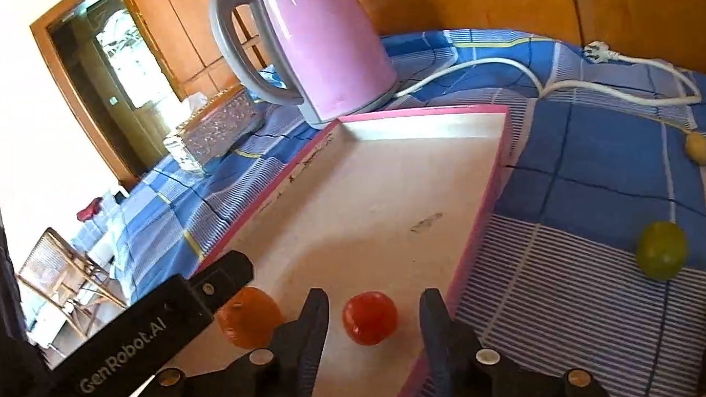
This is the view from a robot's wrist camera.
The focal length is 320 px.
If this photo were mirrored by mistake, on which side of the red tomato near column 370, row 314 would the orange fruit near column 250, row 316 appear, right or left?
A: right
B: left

A

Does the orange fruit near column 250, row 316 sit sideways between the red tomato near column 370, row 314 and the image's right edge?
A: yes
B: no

B

